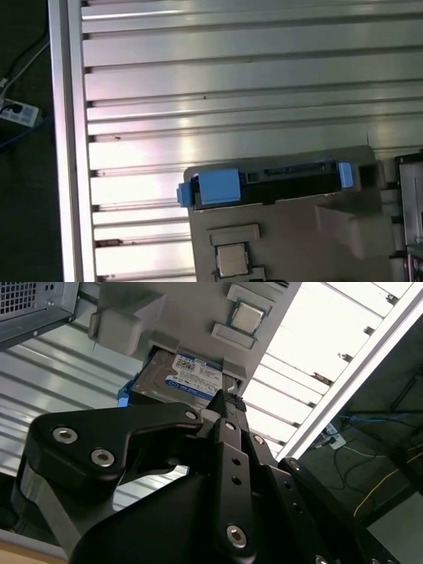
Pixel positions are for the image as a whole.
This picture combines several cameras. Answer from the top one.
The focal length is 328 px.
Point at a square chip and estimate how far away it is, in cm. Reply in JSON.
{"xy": [231, 259], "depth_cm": 35.4}
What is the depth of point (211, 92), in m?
0.382
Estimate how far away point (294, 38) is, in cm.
38.4
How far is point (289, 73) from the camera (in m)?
0.383
